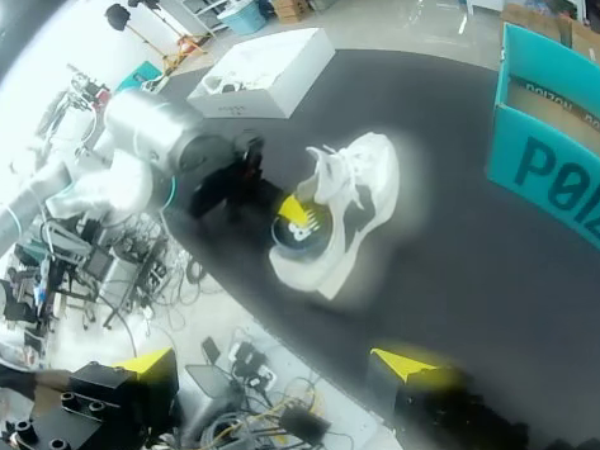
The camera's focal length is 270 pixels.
Question: Tell me the distance from the viewpoint to the spot at pixel (x=225, y=165). (in m) Round it. Digits only.
Answer: 0.32

Question: Which one is closer to the lens, the spot at pixel (x=303, y=143) or the spot at pixel (x=185, y=370), in this image?
Answer: spot at pixel (x=303, y=143)

Question: Is the spot at pixel (x=263, y=415) more distant from the camera than 2 m? True or false?
Answer: false

Question: For the spot at pixel (x=157, y=309) and the spot at pixel (x=95, y=74), which is farther from the camera?
Answer: spot at pixel (x=95, y=74)

Question: the depth at the spot at pixel (x=119, y=170)? (in m) Round it. Digits only.
Answer: 0.35

